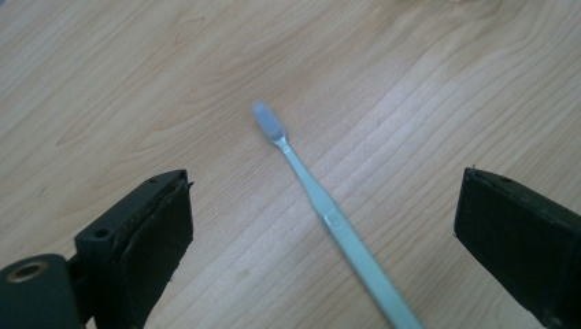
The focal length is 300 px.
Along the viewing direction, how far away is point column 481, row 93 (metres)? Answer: About 0.181 m
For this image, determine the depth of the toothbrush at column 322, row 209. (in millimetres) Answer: About 181 mm
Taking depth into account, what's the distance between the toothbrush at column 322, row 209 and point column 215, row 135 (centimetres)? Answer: About 9.2 cm
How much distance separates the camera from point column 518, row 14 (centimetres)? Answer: About 18.8 cm
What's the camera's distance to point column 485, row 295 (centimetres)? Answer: About 15.5 cm
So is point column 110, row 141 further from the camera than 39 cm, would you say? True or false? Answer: False
